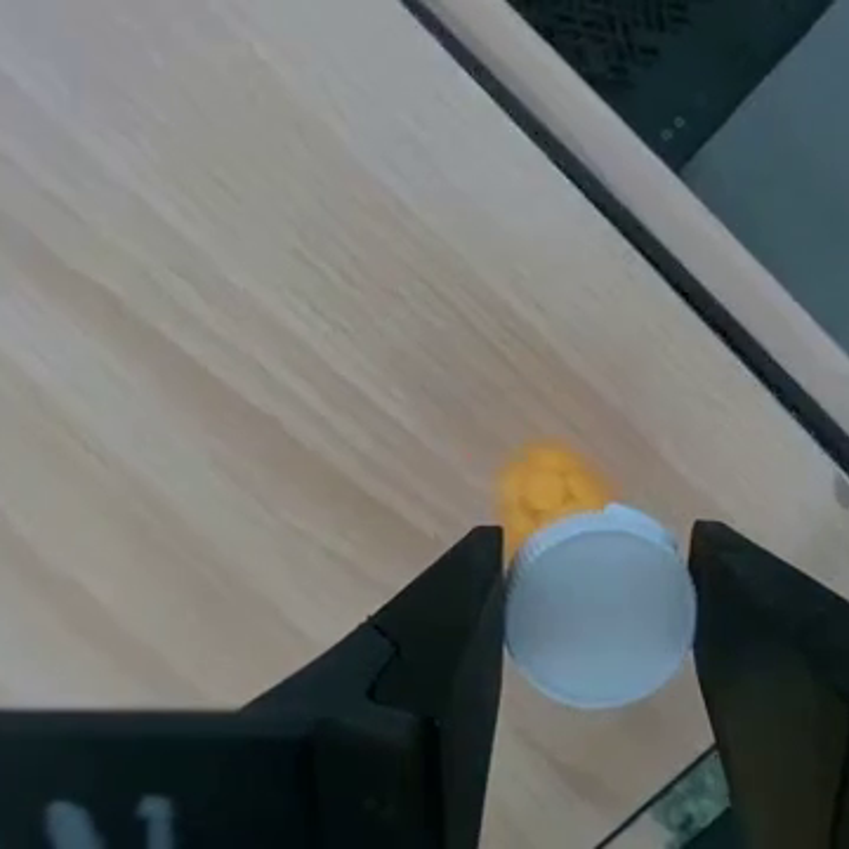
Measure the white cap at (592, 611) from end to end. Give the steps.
True size: about 2.5 cm
Endpoints: (507, 640), (688, 580)
Size in pixels = sqrt((688 - 507)^2 + (640 - 580)^2) = 191 px
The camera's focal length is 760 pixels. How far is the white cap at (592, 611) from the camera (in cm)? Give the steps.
Depth = focal length * true size / size in pixels = 760 * 2.5 / 191 = 9.9 cm
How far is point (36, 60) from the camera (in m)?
0.162
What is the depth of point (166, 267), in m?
0.168
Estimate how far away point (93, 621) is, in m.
0.181
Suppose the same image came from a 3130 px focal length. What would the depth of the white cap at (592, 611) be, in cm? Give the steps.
Depth = focal length * true size / size in pixels = 3130 * 2.5 / 191 = 41.0 cm
